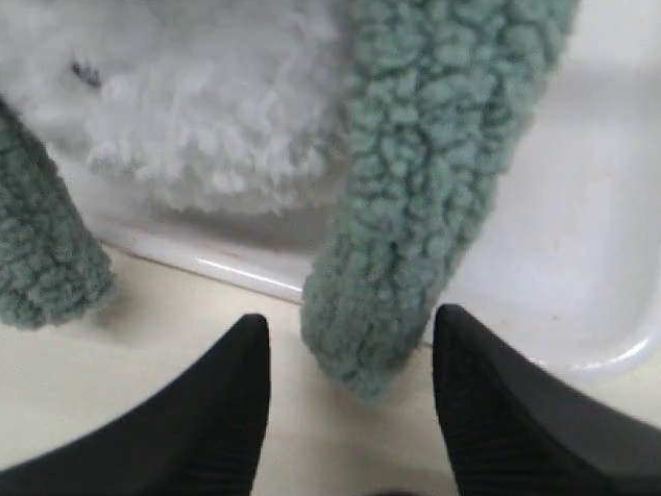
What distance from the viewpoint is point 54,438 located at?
0.17m

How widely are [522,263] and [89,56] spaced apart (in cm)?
12.8

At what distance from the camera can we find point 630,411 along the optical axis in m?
0.15

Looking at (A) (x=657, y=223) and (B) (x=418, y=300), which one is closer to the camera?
(B) (x=418, y=300)

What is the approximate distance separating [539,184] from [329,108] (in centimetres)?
9.8

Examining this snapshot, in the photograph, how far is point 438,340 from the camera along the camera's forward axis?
0.367 ft

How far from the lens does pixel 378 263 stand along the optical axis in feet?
0.32

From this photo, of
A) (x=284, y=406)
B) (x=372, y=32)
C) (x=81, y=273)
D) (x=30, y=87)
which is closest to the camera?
(x=372, y=32)

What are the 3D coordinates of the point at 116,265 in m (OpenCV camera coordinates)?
(-0.073, 0.006, 0.177)

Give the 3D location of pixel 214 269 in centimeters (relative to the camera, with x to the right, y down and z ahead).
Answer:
(-3.8, 0.7, 16.7)

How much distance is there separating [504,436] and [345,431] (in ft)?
0.28

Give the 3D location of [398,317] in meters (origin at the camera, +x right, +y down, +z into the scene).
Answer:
(0.014, 0.014, 0.106)

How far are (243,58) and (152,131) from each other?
0.97 inches

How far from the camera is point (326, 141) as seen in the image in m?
0.10

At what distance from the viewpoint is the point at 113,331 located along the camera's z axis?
171 millimetres

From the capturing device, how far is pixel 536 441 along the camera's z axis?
6.4cm

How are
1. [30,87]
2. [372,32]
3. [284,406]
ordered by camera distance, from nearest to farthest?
[372,32], [30,87], [284,406]

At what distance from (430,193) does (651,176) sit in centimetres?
10.9

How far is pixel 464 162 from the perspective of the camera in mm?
81

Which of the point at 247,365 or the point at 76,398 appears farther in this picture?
the point at 76,398

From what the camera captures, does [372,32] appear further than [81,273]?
No

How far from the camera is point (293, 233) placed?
169 millimetres
